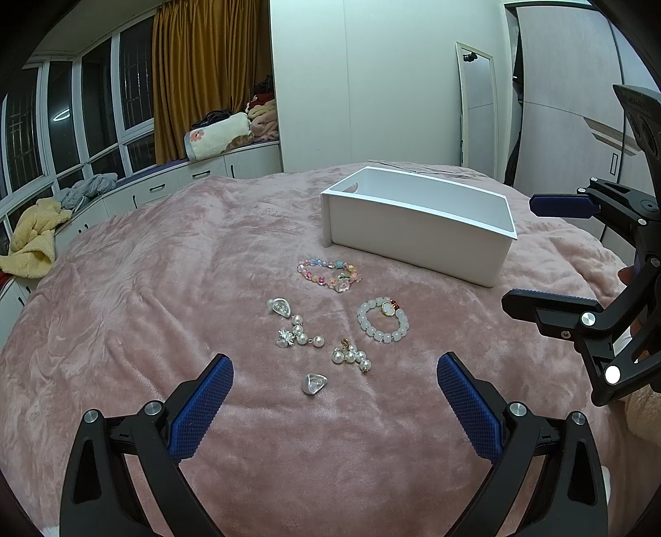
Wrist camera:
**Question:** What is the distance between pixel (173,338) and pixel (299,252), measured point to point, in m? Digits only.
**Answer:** 0.227

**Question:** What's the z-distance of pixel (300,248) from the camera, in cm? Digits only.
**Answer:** 40.3

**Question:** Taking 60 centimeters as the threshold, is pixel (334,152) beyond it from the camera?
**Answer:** Yes.

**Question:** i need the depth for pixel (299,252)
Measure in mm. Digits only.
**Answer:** 391

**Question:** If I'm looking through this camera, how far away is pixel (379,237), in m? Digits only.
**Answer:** 0.380

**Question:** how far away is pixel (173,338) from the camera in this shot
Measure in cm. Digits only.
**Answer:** 24.2

